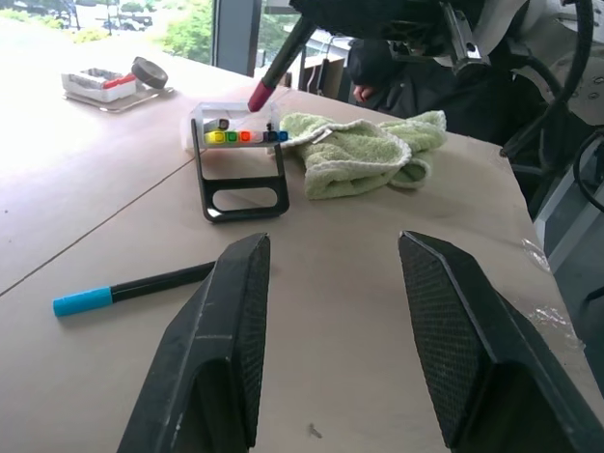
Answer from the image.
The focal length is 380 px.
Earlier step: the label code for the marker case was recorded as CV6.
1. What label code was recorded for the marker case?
The label code recorded for the marker case was CV6.
2. Of the surface at <436, 228> and the pink pen seen at <275, 73>, which is a longer way from the camera? Answer in a sentence.
My answer is the surface at <436, 228>.
3. Camera-to-blue pen seen at <139, 285> range? Answer in a sentence.
That's 9.5 inches.
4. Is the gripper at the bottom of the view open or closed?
Open
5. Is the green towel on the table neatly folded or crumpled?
The green towel is crumpled in a loose heap.
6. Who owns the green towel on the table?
The photo doesn't show who owns the towel, so I can't tell.
7. What distance separates the pen holder seen at <242, 165> from the camera? Tell me briefly.
Maybe 16.0 inches.
